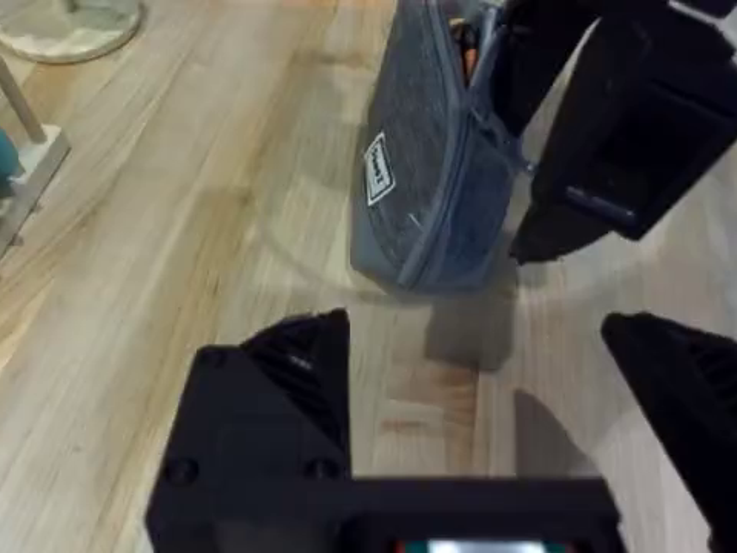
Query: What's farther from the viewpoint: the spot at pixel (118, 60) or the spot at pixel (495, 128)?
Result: The spot at pixel (118, 60).
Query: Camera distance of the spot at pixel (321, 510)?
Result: About 9.0 cm.
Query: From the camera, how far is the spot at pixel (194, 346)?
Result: About 28.1 cm.
